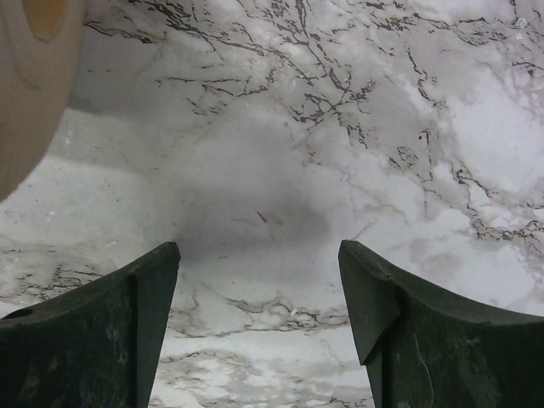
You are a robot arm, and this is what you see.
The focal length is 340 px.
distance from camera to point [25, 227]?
5.3 inches

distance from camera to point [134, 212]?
5.6 inches

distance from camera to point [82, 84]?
4.7 inches

